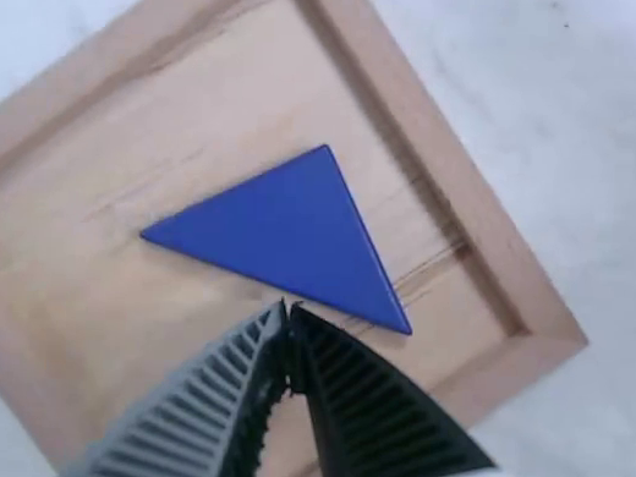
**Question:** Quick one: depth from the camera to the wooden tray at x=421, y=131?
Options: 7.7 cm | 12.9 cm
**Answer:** 12.9 cm

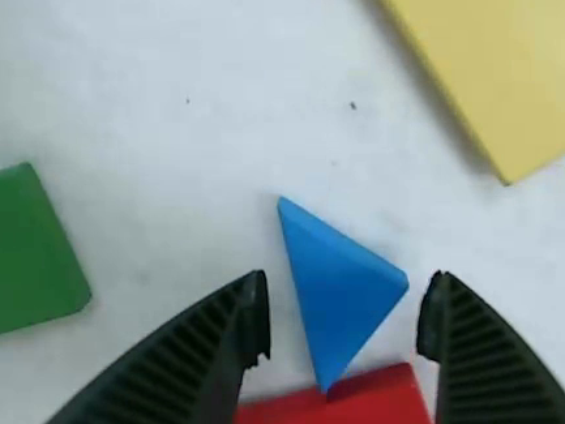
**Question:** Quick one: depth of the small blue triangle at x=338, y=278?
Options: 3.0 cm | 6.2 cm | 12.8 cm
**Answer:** 12.8 cm

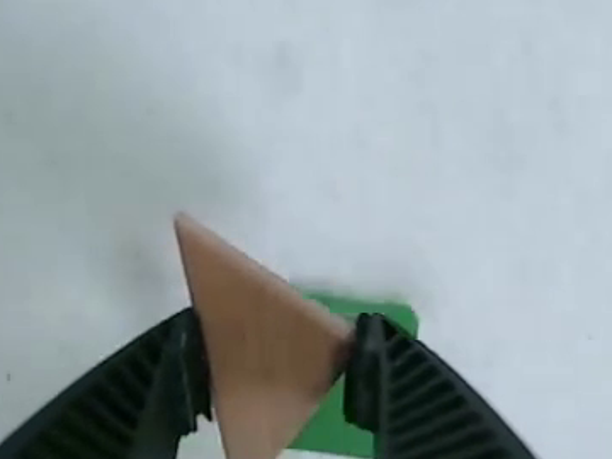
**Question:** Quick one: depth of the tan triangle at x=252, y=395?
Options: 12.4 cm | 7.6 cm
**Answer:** 12.4 cm

